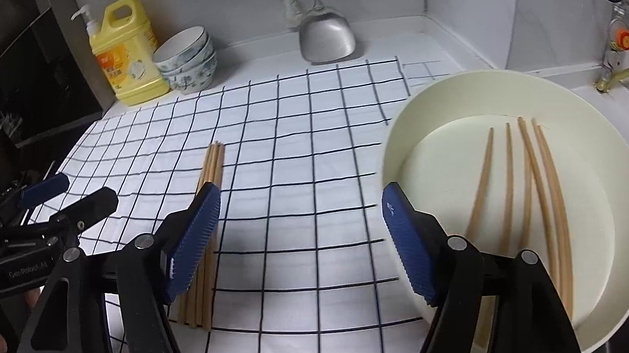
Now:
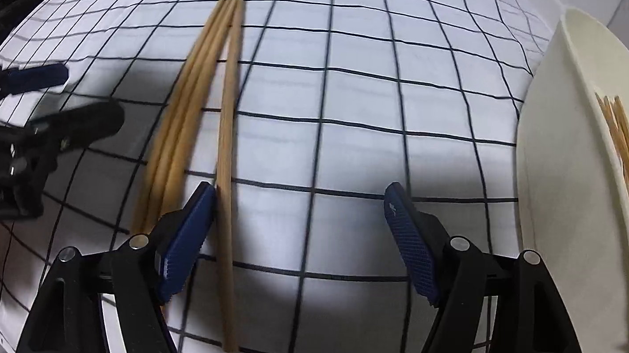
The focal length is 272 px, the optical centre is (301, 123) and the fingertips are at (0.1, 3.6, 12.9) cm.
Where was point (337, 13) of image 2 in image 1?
[278, 143]
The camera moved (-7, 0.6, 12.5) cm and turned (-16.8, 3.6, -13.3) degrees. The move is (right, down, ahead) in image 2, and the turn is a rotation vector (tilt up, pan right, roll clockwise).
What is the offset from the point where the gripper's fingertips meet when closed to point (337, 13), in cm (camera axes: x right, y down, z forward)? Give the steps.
Match in image 1: (278, 143)
Lens distortion: small
Without the rotation = (278, 143) rotated by (16.8, -3.6, 13.3) degrees = (265, 55)
Shift in x = 265 − 337 = -72 px
Pixels from centre = 265 − 301 = -36 px
Depth = (focal length × move right − pixels from centre × move ahead) ÷ shift = (272 × (-7) − (-36) × 12.5) ÷ (-72) = (-1904 − (-450)) ÷ (-72) = -1454 ÷ (-72) = 20.2 cm
Right of the camera ≈ 2.9 cm
Down from the camera ≈ -8.8 cm
From the fingertips = (right, down, depth) − fingertips = (2.9, -8.8, 20.2) − (0.1, 3.6, 12.9) = (2.8, -12.4, 7.3) cm
Would closing now pinch that exact spot? no
